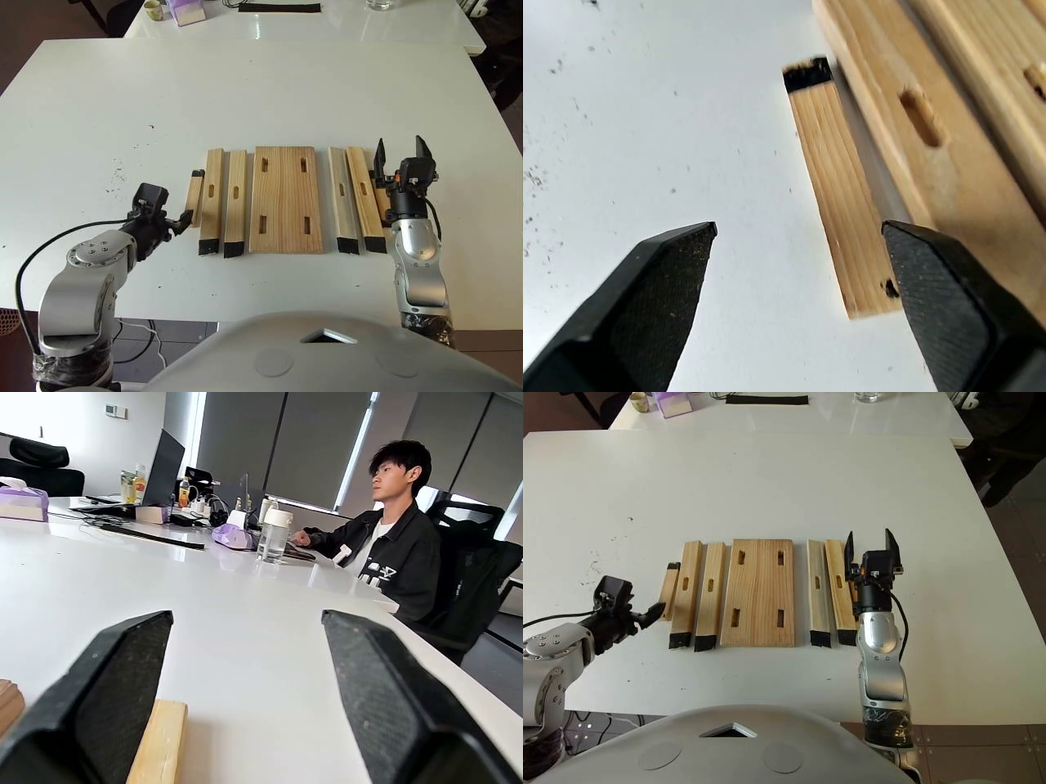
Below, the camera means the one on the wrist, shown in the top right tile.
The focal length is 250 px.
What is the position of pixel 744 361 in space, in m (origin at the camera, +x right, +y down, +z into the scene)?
(-0.024, 0.077, 0.126)

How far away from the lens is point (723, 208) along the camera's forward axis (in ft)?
0.491

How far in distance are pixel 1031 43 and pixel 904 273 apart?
5.43 inches

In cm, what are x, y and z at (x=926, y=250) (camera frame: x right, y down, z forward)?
(3.7, 1.1, 6.9)

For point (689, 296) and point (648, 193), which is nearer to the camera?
point (689, 296)

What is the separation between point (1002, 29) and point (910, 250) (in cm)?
13.5

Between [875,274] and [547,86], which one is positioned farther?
[547,86]

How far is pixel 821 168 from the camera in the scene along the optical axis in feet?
0.446

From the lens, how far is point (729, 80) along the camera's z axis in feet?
0.566

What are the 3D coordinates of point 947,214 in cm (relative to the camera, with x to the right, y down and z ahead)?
(6.5, 0.1, 10.4)

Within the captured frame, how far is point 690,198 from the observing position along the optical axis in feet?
0.506

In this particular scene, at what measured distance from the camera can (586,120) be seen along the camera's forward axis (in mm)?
179

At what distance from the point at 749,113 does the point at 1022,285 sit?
0.541 feet

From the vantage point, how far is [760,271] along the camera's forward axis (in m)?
0.137

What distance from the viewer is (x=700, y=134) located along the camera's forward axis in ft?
0.541

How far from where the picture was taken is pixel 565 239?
0.157 m

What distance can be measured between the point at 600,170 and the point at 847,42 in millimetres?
175

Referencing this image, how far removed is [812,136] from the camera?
14.1 centimetres

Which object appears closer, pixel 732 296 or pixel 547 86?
pixel 732 296

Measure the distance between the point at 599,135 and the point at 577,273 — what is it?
0.095m

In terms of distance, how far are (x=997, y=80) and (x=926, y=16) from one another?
2.60 inches

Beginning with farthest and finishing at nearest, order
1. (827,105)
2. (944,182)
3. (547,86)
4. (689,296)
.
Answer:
1. (547,86)
2. (827,105)
3. (944,182)
4. (689,296)

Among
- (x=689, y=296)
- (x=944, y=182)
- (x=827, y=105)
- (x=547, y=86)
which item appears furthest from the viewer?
(x=547, y=86)
